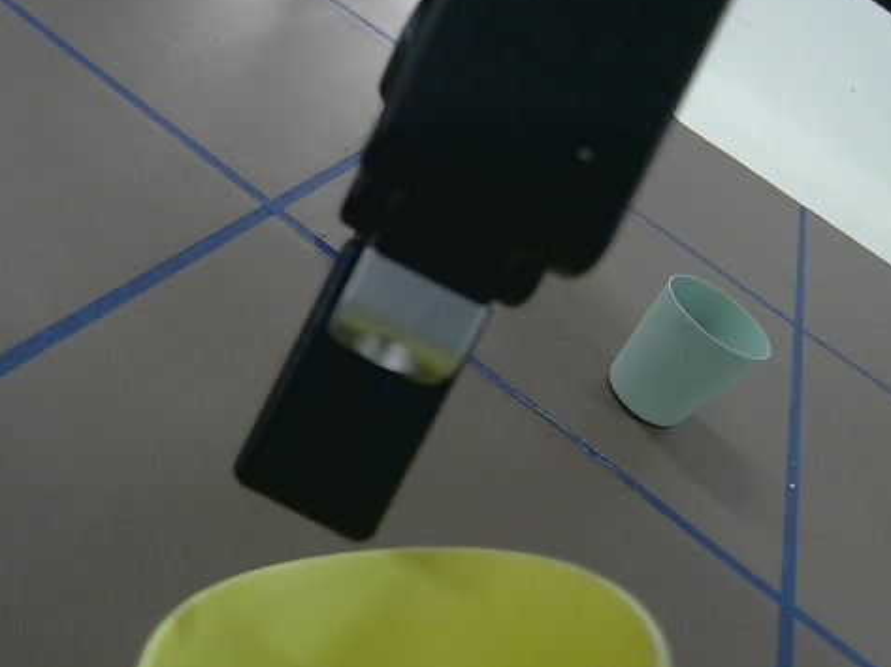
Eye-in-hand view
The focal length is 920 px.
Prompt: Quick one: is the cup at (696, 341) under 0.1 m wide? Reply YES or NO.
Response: YES

